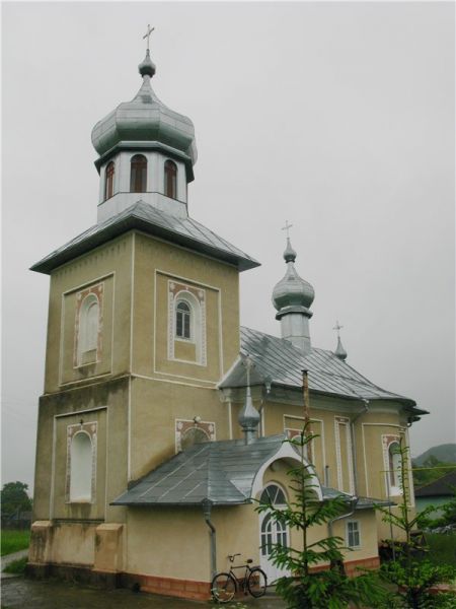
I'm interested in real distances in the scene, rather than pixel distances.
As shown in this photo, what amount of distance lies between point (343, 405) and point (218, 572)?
30.3 feet

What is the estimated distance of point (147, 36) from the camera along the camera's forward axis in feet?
64.4

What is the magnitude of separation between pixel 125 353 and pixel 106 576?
4.69 metres

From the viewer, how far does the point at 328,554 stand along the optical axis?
6.32m

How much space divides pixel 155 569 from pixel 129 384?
12.7ft

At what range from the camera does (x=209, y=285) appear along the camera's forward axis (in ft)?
54.0

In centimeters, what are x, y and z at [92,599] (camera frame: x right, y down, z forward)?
(-257, 559, 1155)

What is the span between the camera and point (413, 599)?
21.7 ft

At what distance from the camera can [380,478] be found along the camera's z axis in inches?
760

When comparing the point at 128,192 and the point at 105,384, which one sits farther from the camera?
the point at 128,192

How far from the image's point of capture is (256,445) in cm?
1280

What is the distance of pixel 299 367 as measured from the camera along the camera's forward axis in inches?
787

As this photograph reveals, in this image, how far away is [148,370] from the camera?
14.1m

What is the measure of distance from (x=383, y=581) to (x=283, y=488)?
20.5 feet

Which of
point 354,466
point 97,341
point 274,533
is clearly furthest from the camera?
point 354,466

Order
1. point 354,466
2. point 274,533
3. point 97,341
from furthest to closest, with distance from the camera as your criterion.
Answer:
1. point 354,466
2. point 97,341
3. point 274,533

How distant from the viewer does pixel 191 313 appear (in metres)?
16.0

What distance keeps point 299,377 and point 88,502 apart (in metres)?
7.25

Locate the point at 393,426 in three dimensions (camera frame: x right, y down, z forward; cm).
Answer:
(553, 407, 2031)

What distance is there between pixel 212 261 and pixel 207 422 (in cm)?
447

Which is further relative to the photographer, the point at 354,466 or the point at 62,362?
the point at 354,466

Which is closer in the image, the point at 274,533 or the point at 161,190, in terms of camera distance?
the point at 274,533

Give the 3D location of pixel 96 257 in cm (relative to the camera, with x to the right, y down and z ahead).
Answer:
(-344, -124, 1598)
